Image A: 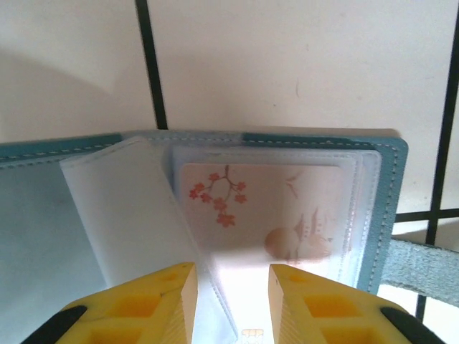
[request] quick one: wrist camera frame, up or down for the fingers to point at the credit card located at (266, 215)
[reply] Up
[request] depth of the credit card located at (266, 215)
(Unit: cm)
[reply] About 10.5 centimeters
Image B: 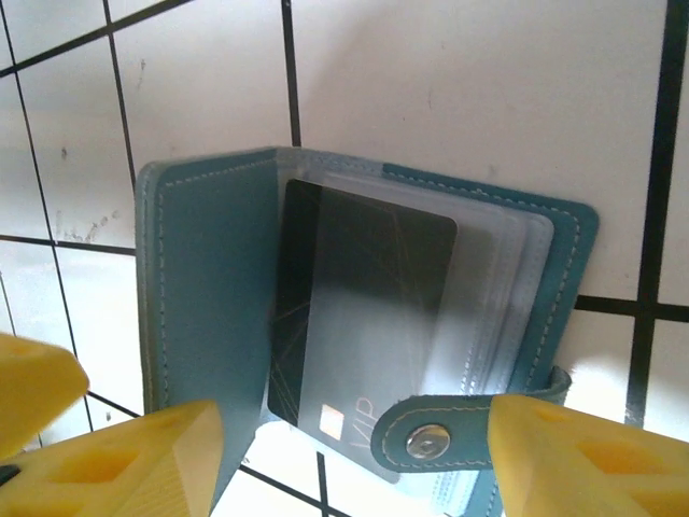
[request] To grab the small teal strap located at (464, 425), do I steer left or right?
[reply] Right
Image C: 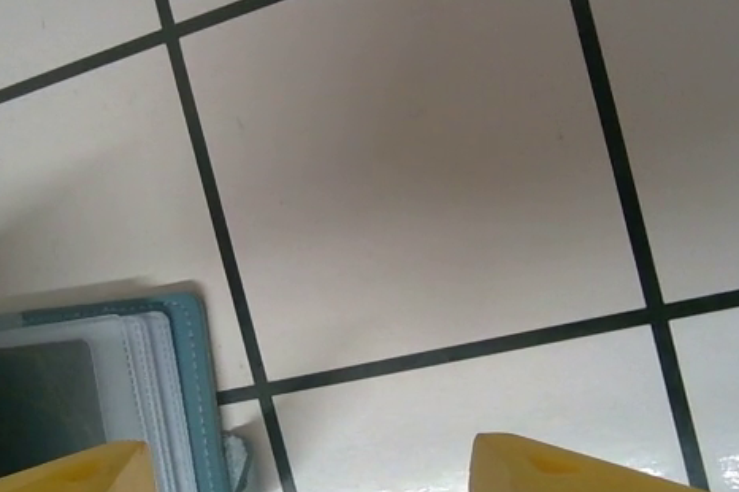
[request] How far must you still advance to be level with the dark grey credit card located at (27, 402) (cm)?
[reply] About 7.6 centimeters
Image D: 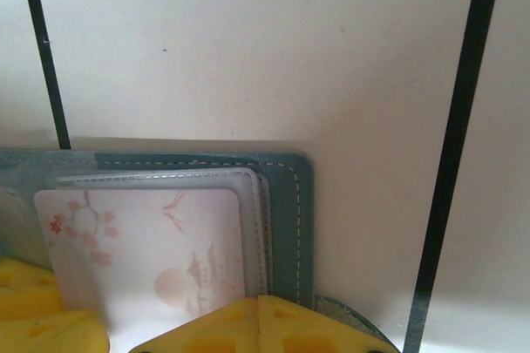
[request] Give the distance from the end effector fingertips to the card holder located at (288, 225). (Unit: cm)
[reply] About 2.7 centimeters
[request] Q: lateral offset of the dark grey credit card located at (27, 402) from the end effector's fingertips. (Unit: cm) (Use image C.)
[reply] 8.2 centimeters left
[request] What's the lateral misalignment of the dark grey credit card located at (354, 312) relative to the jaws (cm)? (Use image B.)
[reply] 0.1 centimeters right
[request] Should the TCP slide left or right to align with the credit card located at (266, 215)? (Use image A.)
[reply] Right
